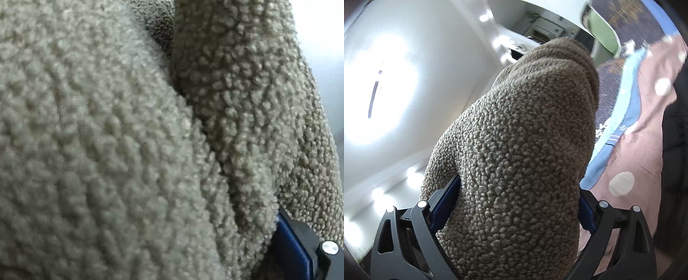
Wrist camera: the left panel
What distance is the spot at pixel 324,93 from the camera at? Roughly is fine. Roughly 65 inches.
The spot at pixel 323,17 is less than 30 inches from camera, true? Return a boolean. False
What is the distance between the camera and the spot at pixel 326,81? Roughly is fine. Roughly 63 inches.
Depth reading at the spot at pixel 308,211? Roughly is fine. Roughly 4 inches.
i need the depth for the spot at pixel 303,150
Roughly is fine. Roughly 4 inches.
